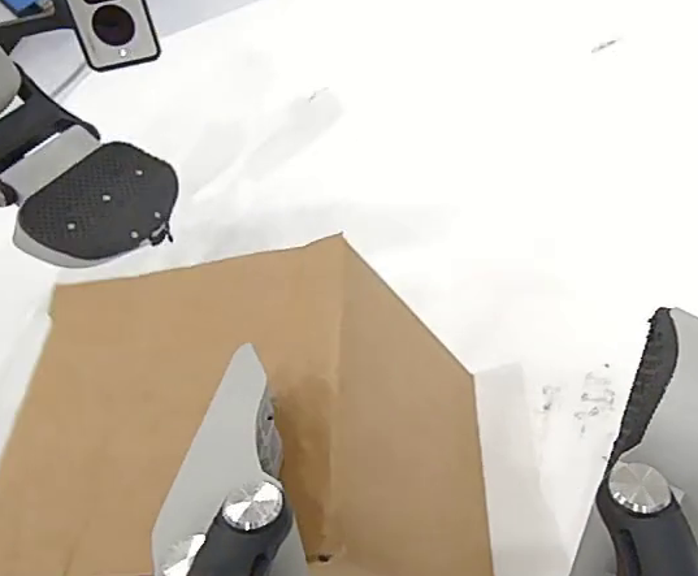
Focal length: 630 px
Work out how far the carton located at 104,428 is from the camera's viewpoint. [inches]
5.8 in or so.

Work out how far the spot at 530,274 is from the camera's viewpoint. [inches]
8.9 in or so.

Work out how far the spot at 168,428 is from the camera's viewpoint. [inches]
5.6 in or so.

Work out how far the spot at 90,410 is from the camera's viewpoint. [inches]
6.0 in or so.

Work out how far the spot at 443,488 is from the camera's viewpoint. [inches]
6.5 in or so.

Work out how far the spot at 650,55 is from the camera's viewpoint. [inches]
9.9 in or so.

